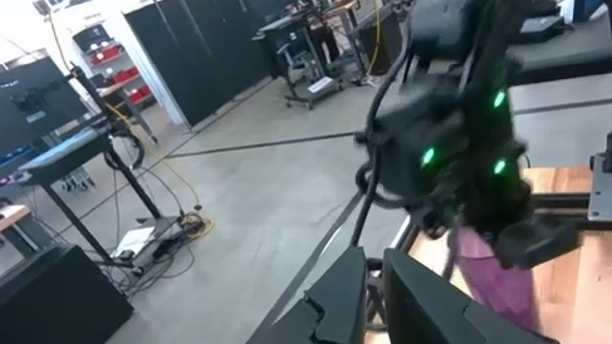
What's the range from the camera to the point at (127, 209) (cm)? 414.6 centimeters
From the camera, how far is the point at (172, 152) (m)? 5.471 meters
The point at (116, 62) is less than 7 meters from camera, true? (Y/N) Y
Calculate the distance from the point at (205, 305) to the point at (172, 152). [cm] 336.5 centimeters
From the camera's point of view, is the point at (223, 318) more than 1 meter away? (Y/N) Y
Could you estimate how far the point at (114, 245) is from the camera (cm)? 349.7 centimeters
